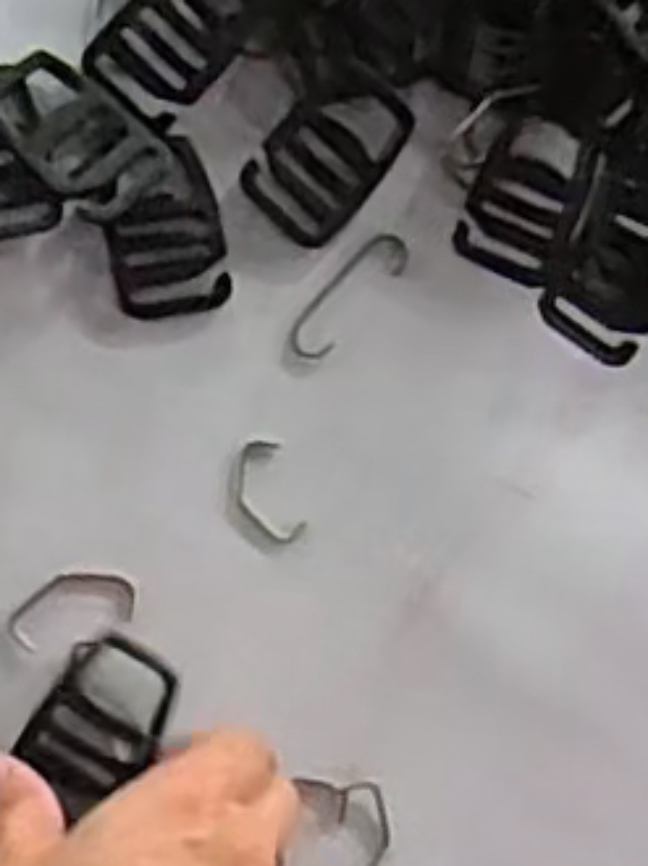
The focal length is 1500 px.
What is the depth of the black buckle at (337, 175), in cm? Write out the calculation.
Opposite edges: (383, 87), (272, 225)
Real size: about 5.5 cm
Apparent size = sqrt((383 - 272)^2 + (225 - 87)^2) = 177 px
Depth = focal length * real size / apparent size = 1500 * 5.5 / 177 = 46.6 cm
